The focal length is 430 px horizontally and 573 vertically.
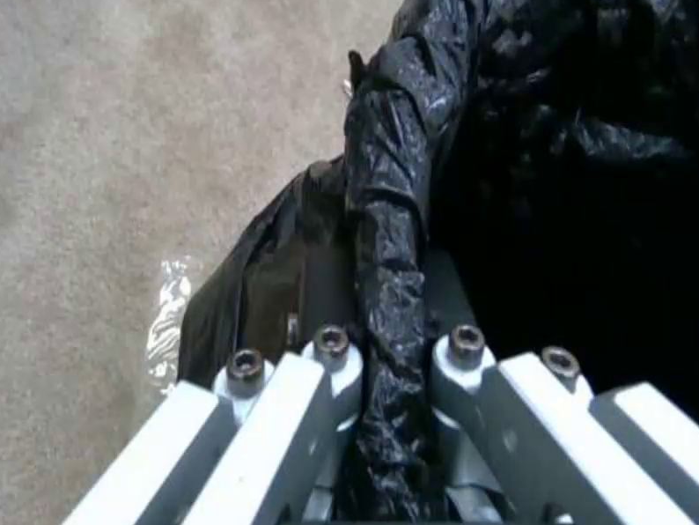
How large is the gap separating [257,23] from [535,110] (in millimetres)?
608

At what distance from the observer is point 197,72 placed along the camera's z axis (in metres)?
0.576

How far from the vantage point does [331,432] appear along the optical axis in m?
0.083

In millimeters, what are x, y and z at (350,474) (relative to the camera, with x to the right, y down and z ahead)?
(0, 32, 87)

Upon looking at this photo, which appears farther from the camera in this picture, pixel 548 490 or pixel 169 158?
pixel 169 158

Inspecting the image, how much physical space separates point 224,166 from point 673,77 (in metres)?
0.465

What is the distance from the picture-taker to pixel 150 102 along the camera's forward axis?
0.518m

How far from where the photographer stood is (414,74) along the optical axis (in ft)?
0.381

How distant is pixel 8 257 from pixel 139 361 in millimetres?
135

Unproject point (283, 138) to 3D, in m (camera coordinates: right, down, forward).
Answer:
(-0.094, -0.133, 0.608)

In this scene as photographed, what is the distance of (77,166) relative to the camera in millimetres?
440

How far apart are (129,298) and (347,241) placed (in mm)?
371

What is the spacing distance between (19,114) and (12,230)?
108mm

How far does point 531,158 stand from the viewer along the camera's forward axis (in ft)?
0.621

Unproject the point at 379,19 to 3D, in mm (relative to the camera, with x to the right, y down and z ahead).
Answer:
(64, -380, 885)

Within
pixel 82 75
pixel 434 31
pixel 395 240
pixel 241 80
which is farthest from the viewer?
pixel 241 80

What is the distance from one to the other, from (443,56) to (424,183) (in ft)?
0.107

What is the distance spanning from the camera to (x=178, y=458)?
0.215ft

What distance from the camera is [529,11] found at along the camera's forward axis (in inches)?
5.94

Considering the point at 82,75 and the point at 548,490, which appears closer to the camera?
the point at 548,490

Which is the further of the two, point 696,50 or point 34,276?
point 34,276

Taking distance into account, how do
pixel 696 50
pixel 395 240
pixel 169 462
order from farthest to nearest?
pixel 696 50
pixel 395 240
pixel 169 462

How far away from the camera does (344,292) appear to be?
0.102 m
